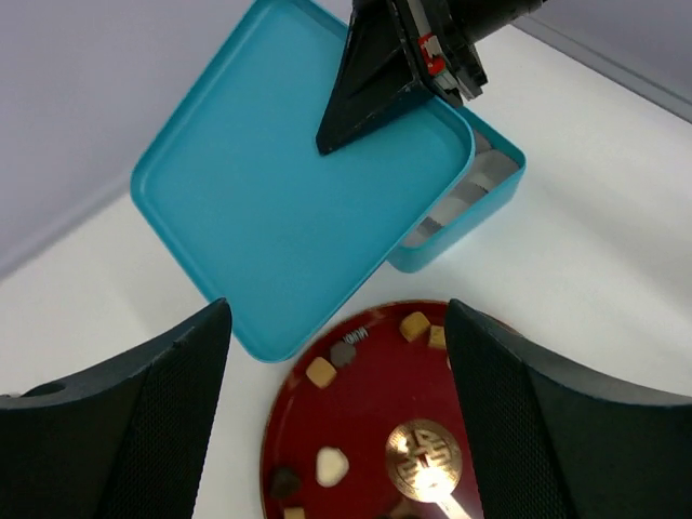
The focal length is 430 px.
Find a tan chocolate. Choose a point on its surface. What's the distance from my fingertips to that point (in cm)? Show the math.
Where the fingertips would meet: pixel (337, 314), depth ≈ 14.9 cm
Tan chocolate: pixel (320, 372), depth ≈ 42.9 cm
Ahead = object depth − fingertip depth = 42.9 − 14.9 = 28.0 cm
Right of the fingertips ≈ -2.3 cm
Down from the fingertips ≈ 9.3 cm
Straight-line distance = √(ahead² + right² + down²) = √(28.0² + (-2.3)² + 9.3²) = 29.6 cm
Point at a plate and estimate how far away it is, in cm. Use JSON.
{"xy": [368, 422], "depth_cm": 41.4}
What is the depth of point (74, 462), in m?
0.06
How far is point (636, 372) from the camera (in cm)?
41.3
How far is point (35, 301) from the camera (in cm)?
51.1
